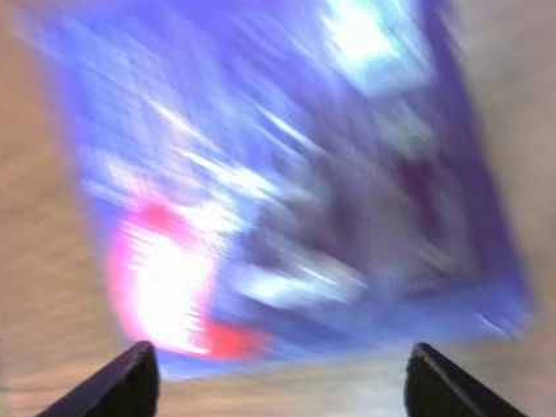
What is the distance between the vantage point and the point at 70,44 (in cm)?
18.7

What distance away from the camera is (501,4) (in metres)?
0.14

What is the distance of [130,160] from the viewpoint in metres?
0.19

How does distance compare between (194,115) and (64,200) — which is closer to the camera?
(194,115)

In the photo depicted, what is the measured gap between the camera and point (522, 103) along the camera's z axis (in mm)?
149

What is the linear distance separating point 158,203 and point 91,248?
0.144ft

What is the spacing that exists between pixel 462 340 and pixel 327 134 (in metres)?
0.10

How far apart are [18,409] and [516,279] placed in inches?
10.37

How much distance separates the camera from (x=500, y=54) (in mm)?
148

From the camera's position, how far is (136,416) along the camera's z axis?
8.3cm

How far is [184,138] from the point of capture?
0.18 m

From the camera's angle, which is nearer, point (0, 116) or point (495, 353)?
point (495, 353)

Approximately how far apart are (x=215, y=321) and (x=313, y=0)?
0.465 feet

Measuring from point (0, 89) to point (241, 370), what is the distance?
17.6 cm

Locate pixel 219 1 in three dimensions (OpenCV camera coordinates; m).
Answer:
(-0.023, -0.082, 0.168)

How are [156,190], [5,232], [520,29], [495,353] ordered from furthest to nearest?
[5,232] > [156,190] > [495,353] > [520,29]

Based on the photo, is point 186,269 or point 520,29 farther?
point 186,269

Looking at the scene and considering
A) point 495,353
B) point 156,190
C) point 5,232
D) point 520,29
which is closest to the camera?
point 520,29

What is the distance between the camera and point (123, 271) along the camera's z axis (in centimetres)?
20.2

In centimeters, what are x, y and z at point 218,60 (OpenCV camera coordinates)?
(-2.4, -6.0, 17.3)

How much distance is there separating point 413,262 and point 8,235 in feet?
0.65

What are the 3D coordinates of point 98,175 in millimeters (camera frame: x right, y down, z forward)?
(-83, -15, 196)

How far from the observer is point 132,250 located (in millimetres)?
199
